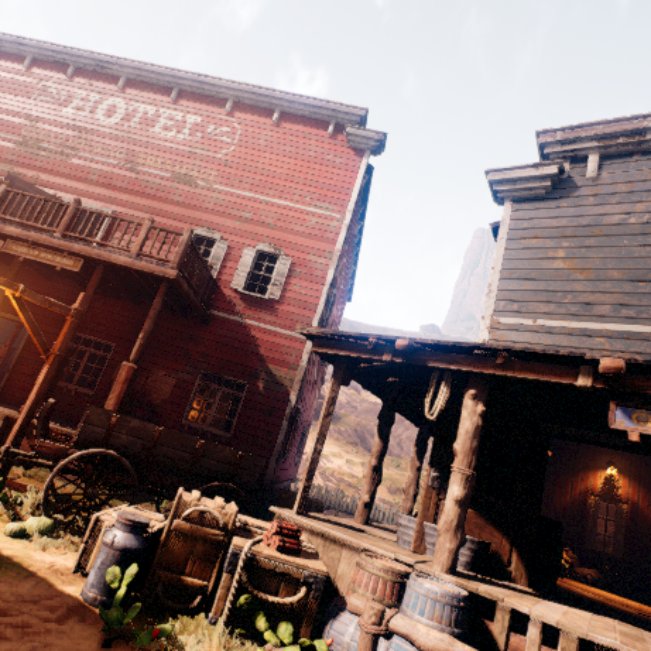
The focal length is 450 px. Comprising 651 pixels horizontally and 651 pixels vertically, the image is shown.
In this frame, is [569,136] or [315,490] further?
[315,490]

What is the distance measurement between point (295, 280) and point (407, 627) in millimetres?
10648

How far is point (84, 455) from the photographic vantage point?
19.3 ft

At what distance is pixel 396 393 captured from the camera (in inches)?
360

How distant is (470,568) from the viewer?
20.4 feet

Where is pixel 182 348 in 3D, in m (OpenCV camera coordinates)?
(-4.05, 0.63, 12.58)

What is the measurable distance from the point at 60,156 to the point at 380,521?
2255cm

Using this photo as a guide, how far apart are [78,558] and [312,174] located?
12.3 m

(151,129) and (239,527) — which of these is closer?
(239,527)

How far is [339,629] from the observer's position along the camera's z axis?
4267 millimetres

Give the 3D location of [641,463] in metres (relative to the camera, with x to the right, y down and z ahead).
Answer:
(8.70, 3.82, 12.90)

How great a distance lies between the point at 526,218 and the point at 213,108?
37.1 ft

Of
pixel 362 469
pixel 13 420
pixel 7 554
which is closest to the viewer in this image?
pixel 7 554

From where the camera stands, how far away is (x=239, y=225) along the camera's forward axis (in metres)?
13.8

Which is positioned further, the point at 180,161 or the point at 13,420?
the point at 180,161

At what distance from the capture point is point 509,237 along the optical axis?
28.6 ft

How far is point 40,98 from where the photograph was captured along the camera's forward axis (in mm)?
15283

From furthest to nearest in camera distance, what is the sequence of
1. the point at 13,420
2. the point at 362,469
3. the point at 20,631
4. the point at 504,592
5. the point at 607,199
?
the point at 362,469
the point at 13,420
the point at 607,199
the point at 504,592
the point at 20,631

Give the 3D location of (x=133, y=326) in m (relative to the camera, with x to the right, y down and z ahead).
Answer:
(-5.54, 0.03, 12.75)

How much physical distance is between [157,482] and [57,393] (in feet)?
24.9

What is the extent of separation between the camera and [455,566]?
5.40 metres

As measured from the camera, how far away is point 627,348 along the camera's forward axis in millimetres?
7050

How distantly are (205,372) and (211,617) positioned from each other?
342 inches
